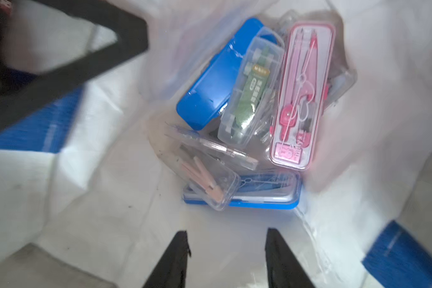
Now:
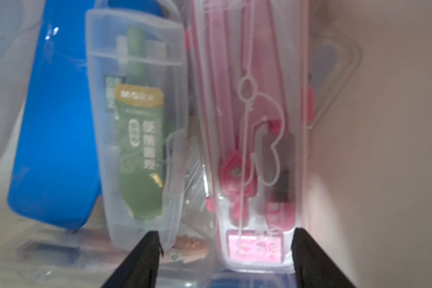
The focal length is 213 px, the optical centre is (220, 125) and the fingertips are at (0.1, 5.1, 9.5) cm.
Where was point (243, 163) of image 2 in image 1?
[292, 109]
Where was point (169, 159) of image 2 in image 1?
[261, 100]
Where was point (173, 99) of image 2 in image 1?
[272, 75]
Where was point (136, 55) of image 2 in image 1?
[264, 56]
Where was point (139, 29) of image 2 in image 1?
[268, 47]
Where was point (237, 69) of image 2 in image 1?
[299, 71]
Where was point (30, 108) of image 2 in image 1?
[211, 67]
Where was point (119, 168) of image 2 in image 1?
[239, 98]
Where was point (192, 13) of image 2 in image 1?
[288, 48]
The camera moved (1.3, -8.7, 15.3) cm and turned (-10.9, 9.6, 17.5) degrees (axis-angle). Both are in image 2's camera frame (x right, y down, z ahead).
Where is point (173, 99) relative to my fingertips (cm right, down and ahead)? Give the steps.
Match in image 1: (272, 75)
Lens distortion: small, but non-square pixels can throw off triangulation
Depth by eye ≈ 10.8 cm
Right of the camera = (x − centre x) × depth ÷ focal length = (173 − 220) × 10.8 ÷ 213 = -2.4 cm
Down from the camera = (y − centre y) × depth ÷ focal length = (99 − 125) × 10.8 ÷ 213 = -1.3 cm
From the fingertips = (right, down, depth) − fingertips = (-2.4, -1.3, 10.8) − (0.1, 5.1, 9.5) = (-2.5, -6.4, 1.3) cm
Would the fingertips close on that exact spot? no
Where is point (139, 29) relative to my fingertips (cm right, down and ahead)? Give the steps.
Match in image 1: (268, 47)
Lens distortion: small, but non-square pixels can throw off triangulation
Depth by eye ≈ 9.9 cm
Right of the camera ≈ -3.8 cm
Down from the camera ≈ -4.1 cm
From the fingertips = (right, down, depth) − fingertips = (-3.8, -4.1, 9.9) − (0.1, 5.1, 9.5) = (-3.9, -9.2, 0.4) cm
Would the fingertips close on that exact spot? no
